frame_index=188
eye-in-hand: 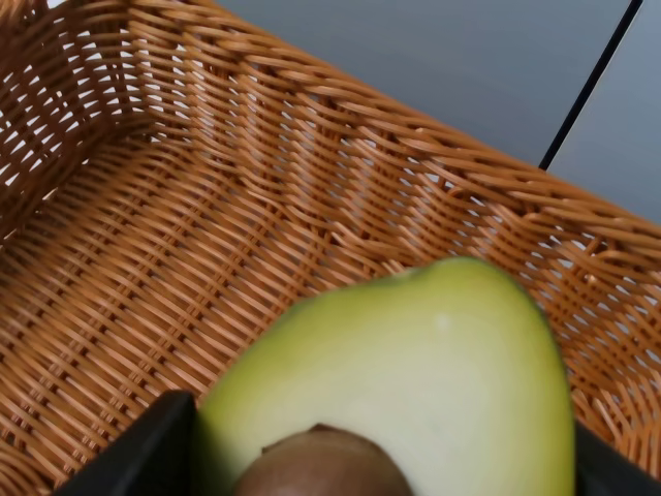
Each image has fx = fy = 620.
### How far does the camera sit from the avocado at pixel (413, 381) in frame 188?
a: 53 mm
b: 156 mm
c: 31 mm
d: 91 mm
d: 91 mm

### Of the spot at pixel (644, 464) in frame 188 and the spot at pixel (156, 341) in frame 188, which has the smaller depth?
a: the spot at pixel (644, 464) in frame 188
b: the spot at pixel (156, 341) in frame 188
a: the spot at pixel (644, 464) in frame 188

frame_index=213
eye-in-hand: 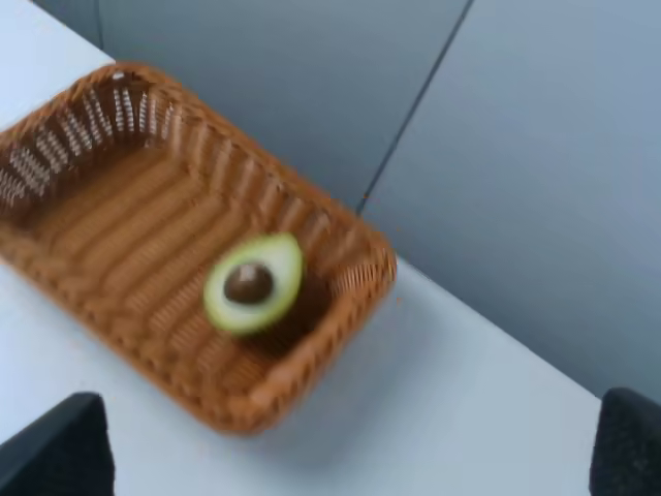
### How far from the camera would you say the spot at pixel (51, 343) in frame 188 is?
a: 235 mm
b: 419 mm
a: 235 mm

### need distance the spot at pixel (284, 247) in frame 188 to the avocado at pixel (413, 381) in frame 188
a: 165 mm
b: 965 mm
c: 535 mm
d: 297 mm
a: 165 mm

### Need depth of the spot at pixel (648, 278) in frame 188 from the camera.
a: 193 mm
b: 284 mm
a: 193 mm

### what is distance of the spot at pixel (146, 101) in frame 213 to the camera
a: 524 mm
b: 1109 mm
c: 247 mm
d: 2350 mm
a: 524 mm

